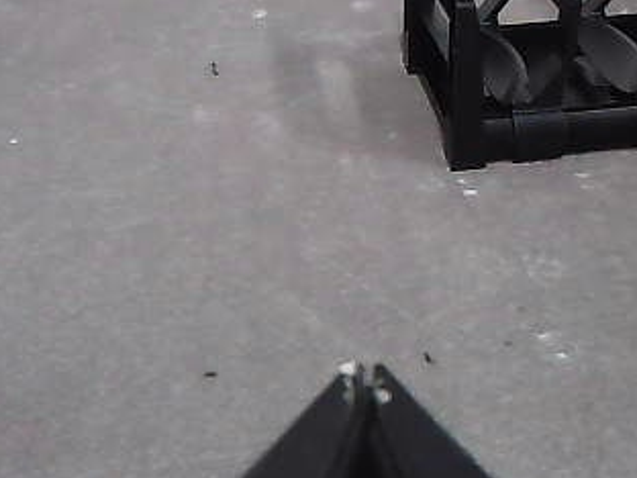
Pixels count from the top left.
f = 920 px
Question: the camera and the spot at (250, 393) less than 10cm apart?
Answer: No

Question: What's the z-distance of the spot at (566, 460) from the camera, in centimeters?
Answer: The camera is 27.4cm from the spot at (566, 460).

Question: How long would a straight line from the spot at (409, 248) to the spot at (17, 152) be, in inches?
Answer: They're about 7.8in apart.

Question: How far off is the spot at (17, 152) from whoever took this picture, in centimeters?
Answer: Estimated at 44.1cm.

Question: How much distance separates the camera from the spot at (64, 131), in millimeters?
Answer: Roughly 457mm from the viewpoint.

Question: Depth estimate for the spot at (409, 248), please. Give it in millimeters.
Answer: Around 365mm.

